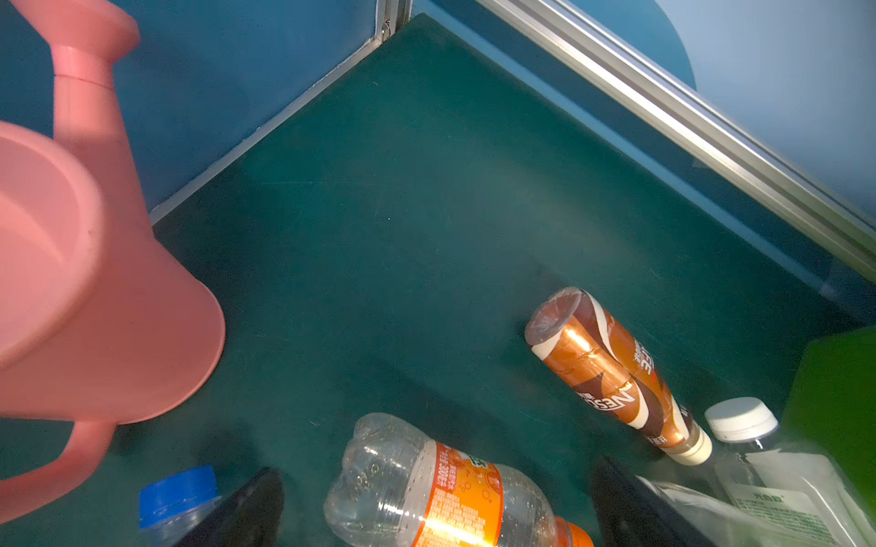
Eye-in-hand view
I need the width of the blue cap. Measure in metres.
0.017
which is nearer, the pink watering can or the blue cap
pink watering can
